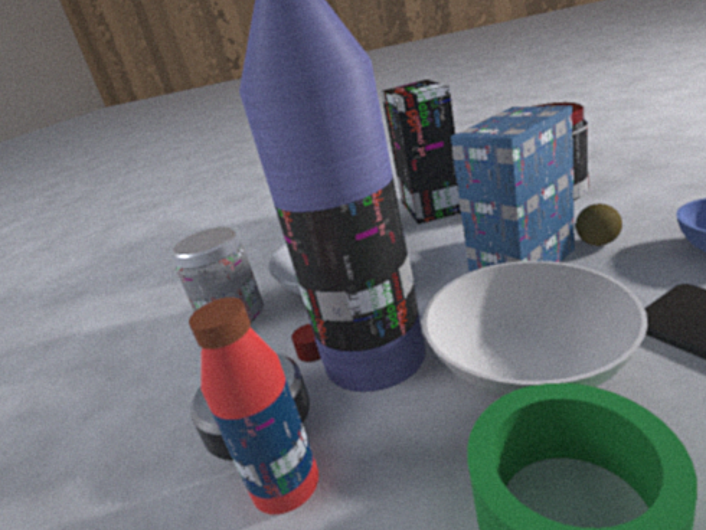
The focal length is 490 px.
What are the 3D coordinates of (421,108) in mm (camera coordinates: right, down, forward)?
(81, -185, 575)

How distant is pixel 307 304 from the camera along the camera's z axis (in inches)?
14.62

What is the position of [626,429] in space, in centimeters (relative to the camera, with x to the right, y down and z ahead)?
(14.3, 8.6, 25.8)

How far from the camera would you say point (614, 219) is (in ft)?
1.55

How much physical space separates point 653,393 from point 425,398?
0.15 m

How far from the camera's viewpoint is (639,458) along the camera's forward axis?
25.7 cm

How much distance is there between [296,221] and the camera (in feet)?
1.07

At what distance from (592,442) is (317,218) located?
0.688 feet

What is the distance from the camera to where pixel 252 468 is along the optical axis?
28.8cm

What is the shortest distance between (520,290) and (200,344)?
0.887 ft

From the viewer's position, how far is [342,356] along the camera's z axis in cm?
37.3

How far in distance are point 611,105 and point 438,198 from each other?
534 mm

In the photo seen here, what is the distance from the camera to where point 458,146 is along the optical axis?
430 millimetres

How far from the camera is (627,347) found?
32.3 cm

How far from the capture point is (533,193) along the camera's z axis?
426 mm

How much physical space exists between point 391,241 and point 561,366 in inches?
6.08

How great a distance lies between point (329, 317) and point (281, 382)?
0.08m

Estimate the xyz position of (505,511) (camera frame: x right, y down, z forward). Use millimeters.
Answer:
(69, 112, 225)
